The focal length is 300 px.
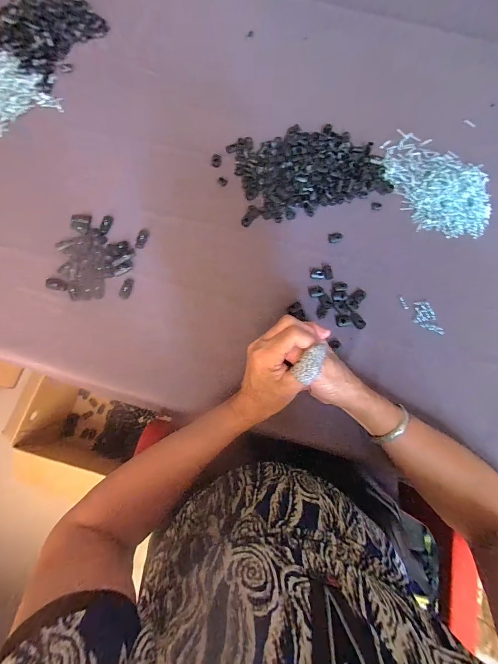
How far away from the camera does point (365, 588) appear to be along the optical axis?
10.23 inches

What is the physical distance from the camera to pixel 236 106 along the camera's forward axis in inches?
22.60

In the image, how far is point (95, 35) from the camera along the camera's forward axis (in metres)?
0.591

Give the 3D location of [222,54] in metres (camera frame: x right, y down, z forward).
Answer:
(-0.054, -0.562, 0.606)

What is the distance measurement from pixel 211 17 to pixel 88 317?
0.699 m

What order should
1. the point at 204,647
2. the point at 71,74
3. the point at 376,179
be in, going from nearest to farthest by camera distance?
1. the point at 204,647
2. the point at 376,179
3. the point at 71,74

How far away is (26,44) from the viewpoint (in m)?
0.553

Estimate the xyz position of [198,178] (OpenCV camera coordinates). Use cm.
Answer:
(-8.6, -26.1, 50.7)

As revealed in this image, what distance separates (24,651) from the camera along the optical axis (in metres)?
0.187

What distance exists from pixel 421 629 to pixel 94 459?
84.3cm

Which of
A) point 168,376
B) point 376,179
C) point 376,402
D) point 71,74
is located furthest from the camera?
point 71,74

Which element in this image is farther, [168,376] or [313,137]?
[313,137]

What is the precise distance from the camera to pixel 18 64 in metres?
0.543

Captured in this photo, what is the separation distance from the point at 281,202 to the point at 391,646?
509 mm

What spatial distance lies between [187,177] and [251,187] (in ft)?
0.374

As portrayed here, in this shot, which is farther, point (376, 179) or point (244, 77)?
point (244, 77)

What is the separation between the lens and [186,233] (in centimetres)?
46.0

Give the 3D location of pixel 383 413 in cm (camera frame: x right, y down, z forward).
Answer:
(15.1, 9.2, 33.7)

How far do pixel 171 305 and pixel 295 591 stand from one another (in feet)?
1.125

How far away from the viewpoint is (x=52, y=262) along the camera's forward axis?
0.439 meters

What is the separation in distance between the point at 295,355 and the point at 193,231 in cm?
26.5

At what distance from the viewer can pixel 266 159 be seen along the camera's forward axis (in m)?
0.496

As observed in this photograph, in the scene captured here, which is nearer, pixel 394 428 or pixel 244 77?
pixel 394 428
